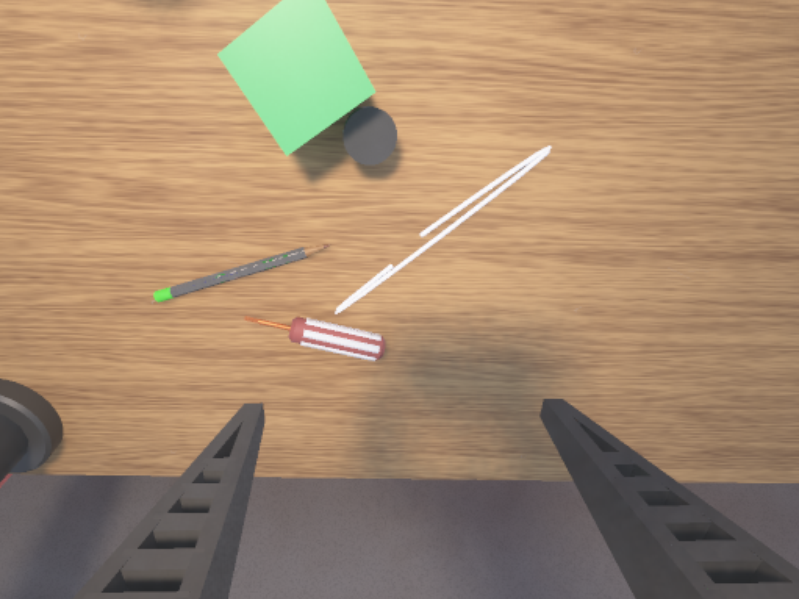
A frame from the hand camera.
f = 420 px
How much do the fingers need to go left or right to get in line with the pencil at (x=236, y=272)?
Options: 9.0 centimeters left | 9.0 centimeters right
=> 9.0 centimeters left
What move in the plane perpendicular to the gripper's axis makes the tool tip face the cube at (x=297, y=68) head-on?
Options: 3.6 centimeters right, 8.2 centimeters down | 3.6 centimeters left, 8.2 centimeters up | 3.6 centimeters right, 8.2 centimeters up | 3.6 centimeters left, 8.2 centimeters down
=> 3.6 centimeters left, 8.2 centimeters up
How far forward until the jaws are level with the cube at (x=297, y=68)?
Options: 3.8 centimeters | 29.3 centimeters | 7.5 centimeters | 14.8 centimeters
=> 14.8 centimeters
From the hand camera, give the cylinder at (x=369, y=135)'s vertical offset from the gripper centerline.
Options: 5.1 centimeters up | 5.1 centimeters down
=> 5.1 centimeters up
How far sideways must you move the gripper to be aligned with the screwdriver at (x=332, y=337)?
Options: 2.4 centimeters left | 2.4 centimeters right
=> 2.4 centimeters left
